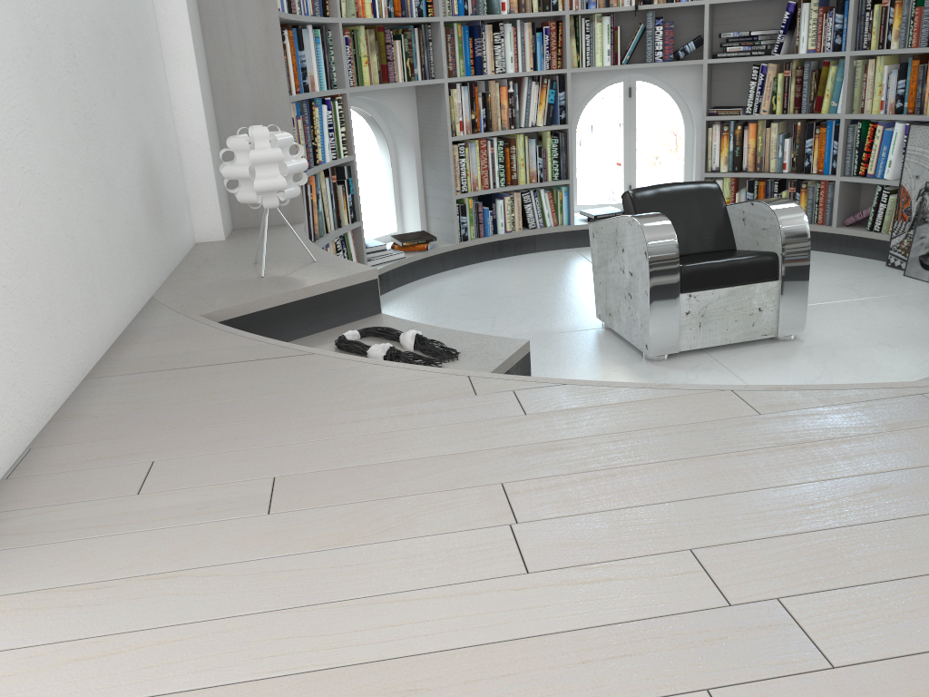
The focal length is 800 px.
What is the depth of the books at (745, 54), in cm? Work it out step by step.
Endpoints: (712, 55), (772, 52)
Actual size ≈ 41.0 cm
Apparent size = √((772 - 712)² + (55 - 52)²) = 60 px
Distance from the camera = focal length · actual size / apparent size = 800 · 41.0 / 60 = 546.7 cm
